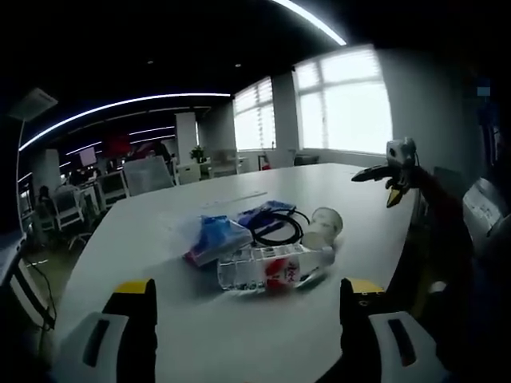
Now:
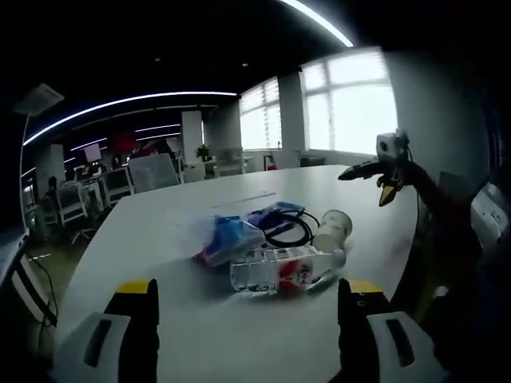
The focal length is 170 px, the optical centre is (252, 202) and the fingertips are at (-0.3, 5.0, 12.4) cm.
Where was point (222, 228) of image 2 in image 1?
[209, 228]
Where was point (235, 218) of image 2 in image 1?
[221, 217]
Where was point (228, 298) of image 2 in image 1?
[217, 296]
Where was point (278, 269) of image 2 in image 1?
[264, 267]
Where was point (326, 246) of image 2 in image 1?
[315, 244]
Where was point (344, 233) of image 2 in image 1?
[334, 230]
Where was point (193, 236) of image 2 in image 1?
[182, 237]
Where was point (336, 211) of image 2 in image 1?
[326, 208]
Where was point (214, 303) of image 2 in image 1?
[203, 301]
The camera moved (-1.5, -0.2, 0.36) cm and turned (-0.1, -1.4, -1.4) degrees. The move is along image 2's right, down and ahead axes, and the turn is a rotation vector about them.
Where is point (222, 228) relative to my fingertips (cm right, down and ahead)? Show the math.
Match in image 1: (209, 228)
Lens distortion: small
Without the rotation = (209, 228) rotated by (0.1, 1.4, 1.4) degrees = (213, 227)
Disparity in x = 213 - 222 = -9 px, too small to triangulate
Estimated depth ≈ 23.0 cm
Right of the camera ≈ -4.2 cm
Down from the camera ≈ 3.6 cm
Offset = (right, down, depth) - fingertips = (-4.2, 3.6, 23.0) - (-0.3, 5.0, 12.4) = (-3.9, -1.4, 10.6) cm
Between the fingers? no
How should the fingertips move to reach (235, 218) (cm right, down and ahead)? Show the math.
Match in image 1: (221, 217)
Lens distortion: small
Without the rotation = (221, 217) rotated by (0.1, 1.4, 1.4) degrees = (225, 216)
Disparity in x = 225 - 235 = -10 px
Pixels from centre = 225 - 252 = -27 px
Depth = (focal length · move right - pixels from centre · move ahead) / disparity = (170 · (-1.5) - (-27) · 0.36) / (-10) = (-255 - (-9.72)) / (-10) = -245.28 / (-10) = 24.5 cm
Right of the camera ≈ -2.6 cm
Down from the camera ≈ 2.3 cm
Offset = (right, down, depth) - fingertips = (-2.6, 2.3, 24.5) - (-0.3, 5.0, 12.4) = (-2.3, -2.7, 12.1) cm
Between the fingers? no
